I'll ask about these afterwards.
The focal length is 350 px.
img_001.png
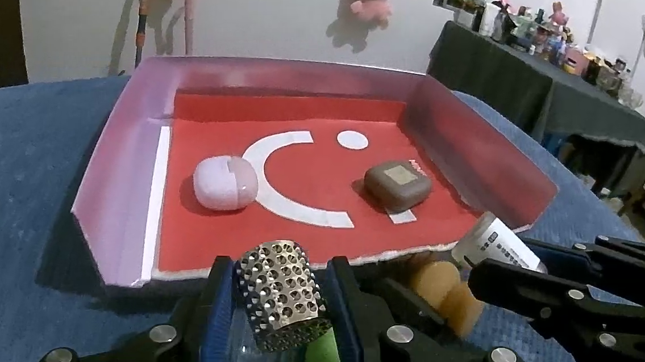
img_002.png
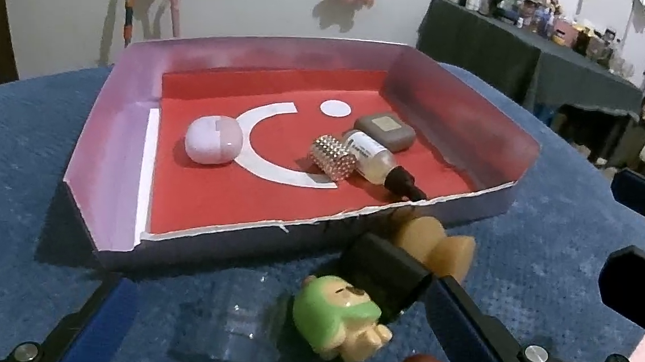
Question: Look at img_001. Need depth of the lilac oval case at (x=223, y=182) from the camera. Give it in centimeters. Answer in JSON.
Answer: {"answer_cm": 23.9}

